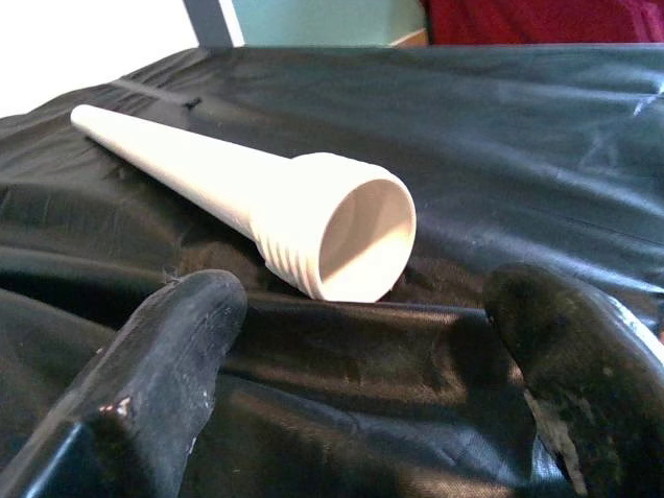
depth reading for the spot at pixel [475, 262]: 13 cm
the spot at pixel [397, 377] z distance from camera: 11 cm
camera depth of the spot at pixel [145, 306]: 8 cm
